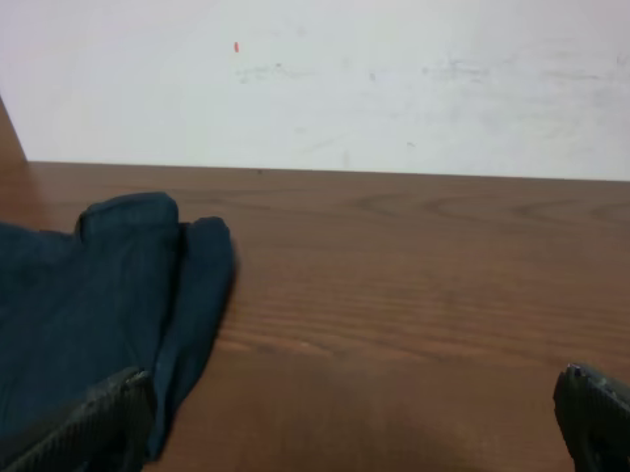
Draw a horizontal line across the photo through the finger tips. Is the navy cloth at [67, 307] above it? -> yes
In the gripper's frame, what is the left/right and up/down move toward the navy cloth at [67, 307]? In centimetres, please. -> left: 19.9 / down: 9.9
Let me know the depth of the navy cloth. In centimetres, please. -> 29.0
